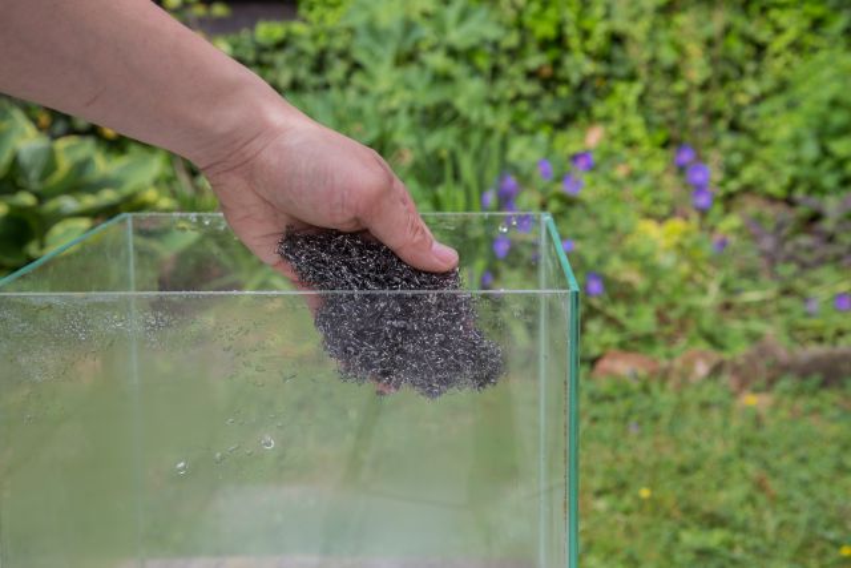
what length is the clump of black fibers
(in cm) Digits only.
11.0
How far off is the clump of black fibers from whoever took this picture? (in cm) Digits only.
57.6
